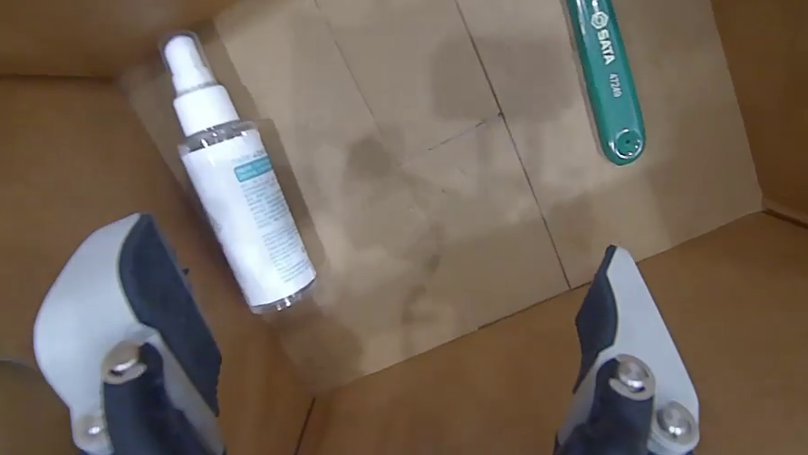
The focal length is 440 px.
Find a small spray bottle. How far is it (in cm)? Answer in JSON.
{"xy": [234, 179], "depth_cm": 20.6}
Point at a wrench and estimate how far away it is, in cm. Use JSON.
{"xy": [591, 18], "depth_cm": 20.2}
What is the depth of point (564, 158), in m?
0.231
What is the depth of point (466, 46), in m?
0.218
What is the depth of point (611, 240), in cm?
24.3
